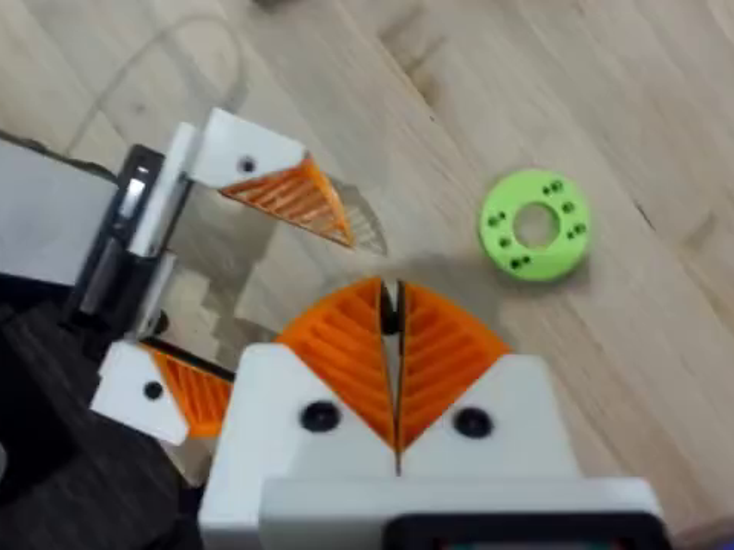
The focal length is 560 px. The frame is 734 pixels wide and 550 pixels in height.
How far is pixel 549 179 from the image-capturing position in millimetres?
440

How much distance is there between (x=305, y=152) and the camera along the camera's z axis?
298 millimetres

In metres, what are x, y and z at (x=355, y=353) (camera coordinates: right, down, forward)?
(-0.003, 0.023, 0.166)

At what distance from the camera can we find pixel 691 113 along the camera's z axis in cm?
44.7

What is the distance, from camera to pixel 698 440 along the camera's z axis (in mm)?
457

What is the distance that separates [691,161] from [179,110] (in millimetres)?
432

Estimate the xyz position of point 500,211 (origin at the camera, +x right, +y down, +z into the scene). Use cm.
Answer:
(10.8, -5.1, 44.5)

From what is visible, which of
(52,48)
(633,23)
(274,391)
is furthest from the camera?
(52,48)

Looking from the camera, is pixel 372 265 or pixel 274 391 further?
pixel 372 265

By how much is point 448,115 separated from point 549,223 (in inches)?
4.86

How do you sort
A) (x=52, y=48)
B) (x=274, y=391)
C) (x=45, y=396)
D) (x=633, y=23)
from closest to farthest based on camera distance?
(x=274, y=391), (x=633, y=23), (x=52, y=48), (x=45, y=396)

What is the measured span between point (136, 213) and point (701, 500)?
0.48 metres

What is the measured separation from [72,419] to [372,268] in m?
1.24

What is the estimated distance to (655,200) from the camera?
0.45 metres

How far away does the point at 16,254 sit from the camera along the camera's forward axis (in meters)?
0.25

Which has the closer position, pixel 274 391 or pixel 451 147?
pixel 274 391

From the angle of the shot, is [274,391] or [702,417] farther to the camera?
[702,417]

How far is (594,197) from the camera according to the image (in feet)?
1.50

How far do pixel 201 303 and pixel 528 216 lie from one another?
0.944 feet

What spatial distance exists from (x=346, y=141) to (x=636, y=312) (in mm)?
282

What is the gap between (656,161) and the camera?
1.481 feet

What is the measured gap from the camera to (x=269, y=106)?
0.48 metres

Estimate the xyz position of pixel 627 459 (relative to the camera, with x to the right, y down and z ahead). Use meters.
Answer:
(0.219, 0.155, 0.463)
